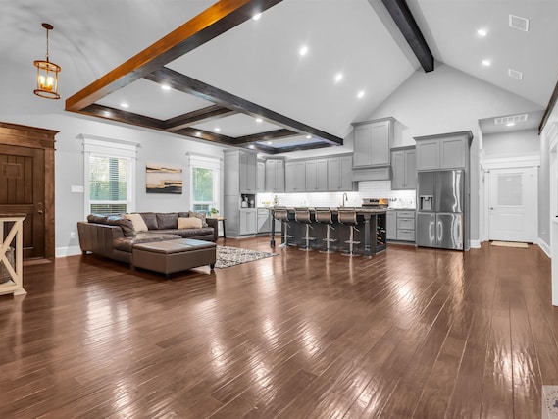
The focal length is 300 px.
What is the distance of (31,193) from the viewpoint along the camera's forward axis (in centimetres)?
533

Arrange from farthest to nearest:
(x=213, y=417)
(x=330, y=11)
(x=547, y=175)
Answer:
(x=547, y=175)
(x=330, y=11)
(x=213, y=417)

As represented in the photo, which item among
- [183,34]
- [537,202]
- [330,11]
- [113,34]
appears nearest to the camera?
[183,34]

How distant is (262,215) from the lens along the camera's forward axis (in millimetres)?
9774

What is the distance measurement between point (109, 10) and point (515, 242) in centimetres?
1011

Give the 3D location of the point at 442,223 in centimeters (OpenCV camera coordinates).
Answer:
(370, 31, 705)

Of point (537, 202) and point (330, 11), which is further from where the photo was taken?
point (537, 202)

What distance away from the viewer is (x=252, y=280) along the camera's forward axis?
4.08 metres

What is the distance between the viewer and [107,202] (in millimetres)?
6480

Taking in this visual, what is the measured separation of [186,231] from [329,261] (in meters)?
3.16

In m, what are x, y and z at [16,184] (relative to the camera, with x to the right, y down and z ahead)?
(-4.63, -0.43, 5.13)

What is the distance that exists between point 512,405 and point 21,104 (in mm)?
7354

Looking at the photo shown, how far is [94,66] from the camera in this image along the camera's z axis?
488 cm

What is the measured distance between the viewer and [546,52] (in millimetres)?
4514

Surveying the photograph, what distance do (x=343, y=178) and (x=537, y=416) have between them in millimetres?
7922

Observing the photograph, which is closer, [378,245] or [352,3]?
[352,3]

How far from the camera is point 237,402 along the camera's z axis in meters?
1.57

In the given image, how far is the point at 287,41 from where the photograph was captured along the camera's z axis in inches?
206

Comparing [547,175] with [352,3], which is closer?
[352,3]

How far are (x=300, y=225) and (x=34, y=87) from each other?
230 inches

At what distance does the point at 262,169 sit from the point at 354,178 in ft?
10.3

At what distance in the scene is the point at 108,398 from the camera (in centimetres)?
156

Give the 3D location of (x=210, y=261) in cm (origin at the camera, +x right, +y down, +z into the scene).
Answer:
(-104, 78, 452)
